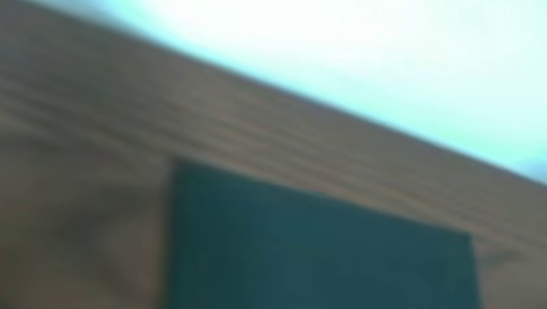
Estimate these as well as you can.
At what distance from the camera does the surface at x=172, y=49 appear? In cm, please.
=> 30.7 cm.
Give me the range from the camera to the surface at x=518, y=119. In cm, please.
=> 38.7 cm.
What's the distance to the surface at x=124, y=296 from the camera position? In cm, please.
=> 24.2 cm.
